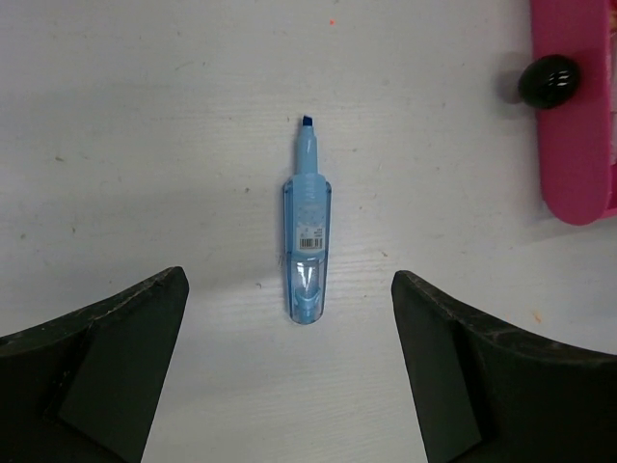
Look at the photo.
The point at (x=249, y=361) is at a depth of 23 centimetres.
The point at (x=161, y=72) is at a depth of 19 centimetres.
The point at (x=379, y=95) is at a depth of 22 centimetres.
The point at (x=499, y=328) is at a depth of 9 centimetres.
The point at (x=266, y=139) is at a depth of 21 centimetres.
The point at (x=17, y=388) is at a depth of 6 centimetres.
